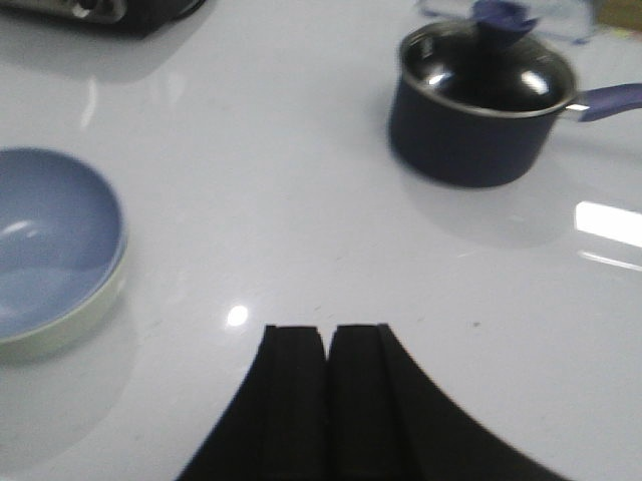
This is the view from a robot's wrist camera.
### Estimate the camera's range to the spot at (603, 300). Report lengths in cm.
roughly 40.9 centimetres

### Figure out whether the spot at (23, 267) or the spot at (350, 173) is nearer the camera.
the spot at (23, 267)

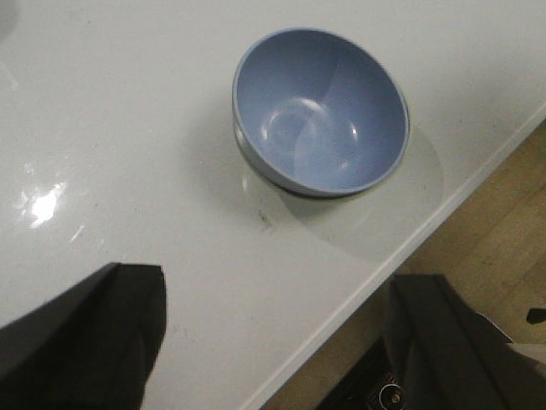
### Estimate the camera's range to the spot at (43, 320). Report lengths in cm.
roughly 8.4 centimetres

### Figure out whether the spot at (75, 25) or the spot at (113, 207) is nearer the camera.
the spot at (113, 207)

